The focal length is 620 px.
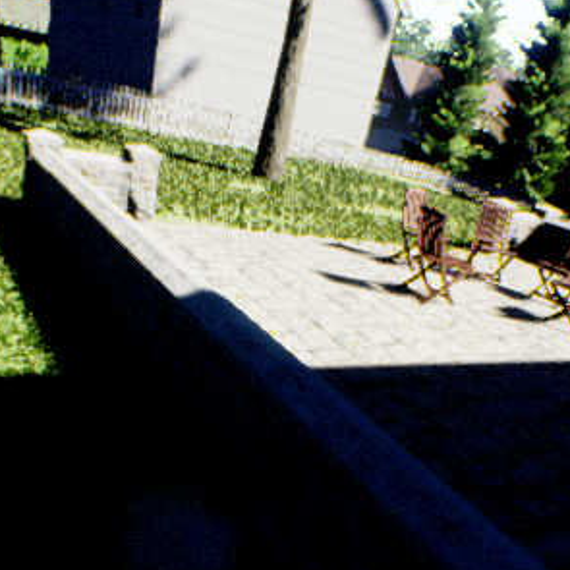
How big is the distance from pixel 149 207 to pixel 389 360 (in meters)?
4.74

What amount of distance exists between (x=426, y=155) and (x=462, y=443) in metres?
36.3

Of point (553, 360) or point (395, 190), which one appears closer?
point (553, 360)

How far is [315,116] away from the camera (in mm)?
28692

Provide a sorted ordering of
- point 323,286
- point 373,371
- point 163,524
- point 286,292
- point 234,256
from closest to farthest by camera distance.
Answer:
point 163,524 → point 373,371 → point 286,292 → point 323,286 → point 234,256

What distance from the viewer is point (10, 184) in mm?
9893

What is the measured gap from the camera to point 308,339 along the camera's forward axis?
6037mm

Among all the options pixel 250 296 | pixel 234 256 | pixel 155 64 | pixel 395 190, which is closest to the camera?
pixel 250 296

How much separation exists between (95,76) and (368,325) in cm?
2862

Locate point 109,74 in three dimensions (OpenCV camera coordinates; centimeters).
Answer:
(-802, -919, 2970)

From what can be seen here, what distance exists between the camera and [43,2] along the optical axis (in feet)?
174

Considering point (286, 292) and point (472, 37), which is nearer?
point (286, 292)

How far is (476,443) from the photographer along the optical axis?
15.2 ft

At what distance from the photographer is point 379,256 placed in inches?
420

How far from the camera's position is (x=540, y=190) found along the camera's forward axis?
34822 mm

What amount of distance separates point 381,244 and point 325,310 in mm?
4894

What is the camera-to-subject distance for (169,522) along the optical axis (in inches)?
115

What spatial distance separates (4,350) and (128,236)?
1.32 m

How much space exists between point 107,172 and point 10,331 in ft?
14.6

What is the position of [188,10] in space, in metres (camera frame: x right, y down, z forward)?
(-3.62, -9.66, 24.65)

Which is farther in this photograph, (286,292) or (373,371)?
(286,292)

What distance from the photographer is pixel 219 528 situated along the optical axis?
2967 mm

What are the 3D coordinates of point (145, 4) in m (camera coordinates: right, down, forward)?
(-5.38, -10.29, 25.61)
